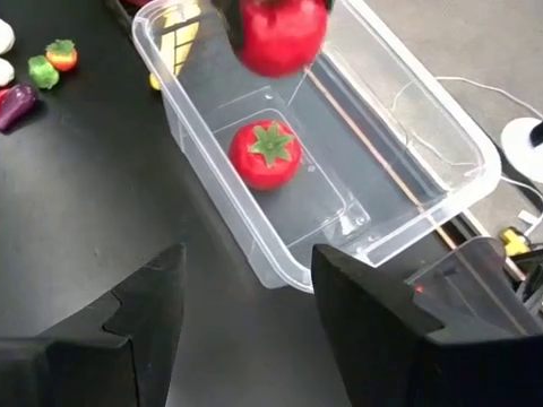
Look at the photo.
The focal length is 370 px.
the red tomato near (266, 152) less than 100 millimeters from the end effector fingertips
No.

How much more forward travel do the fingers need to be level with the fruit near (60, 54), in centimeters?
About 34.7 centimeters along the axis.

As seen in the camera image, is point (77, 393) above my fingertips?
No.

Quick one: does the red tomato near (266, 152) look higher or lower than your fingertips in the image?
The red tomato near (266, 152) is higher in the image.

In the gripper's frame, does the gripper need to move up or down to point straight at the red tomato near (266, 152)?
Move down.

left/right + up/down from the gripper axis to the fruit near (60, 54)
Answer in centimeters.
Move 19.5 centimeters to the left and 6.5 centimeters up.

